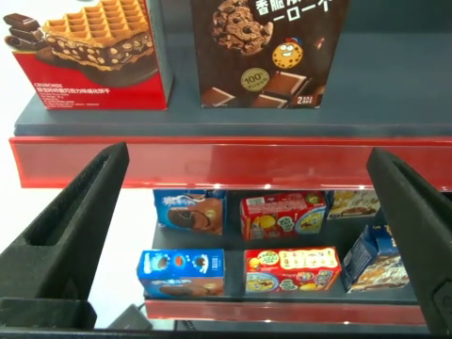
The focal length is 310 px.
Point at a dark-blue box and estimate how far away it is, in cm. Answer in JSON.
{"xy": [180, 273], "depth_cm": 47.0}
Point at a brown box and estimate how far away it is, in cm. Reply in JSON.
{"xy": [266, 39], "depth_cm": 19.4}
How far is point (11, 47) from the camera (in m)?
0.201
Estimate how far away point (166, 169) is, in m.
0.238
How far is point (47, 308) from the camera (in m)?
0.064
